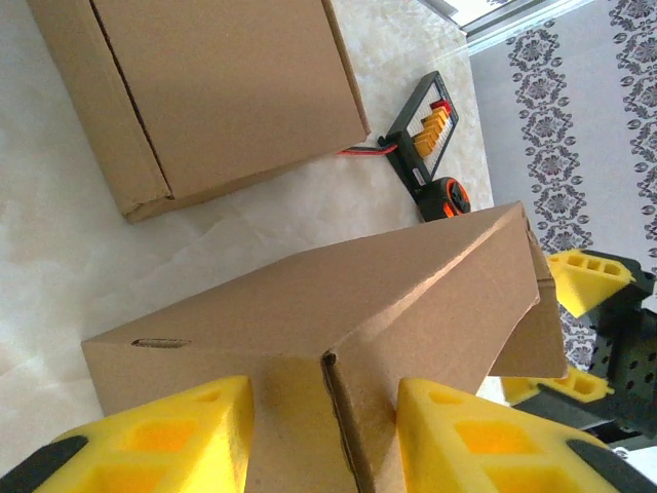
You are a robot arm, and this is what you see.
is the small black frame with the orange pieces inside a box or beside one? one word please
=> beside
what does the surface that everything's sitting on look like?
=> pale, marbled and shiny
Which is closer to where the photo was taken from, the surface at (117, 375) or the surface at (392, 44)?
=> The surface at (117, 375).
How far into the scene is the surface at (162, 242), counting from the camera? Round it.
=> 0.22 m.
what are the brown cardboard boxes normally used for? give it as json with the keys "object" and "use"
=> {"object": "cardboard box", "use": "packing, storing or shipping things"}
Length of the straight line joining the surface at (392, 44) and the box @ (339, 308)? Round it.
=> 0.41 m.
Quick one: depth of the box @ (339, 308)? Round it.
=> 0.11 m.
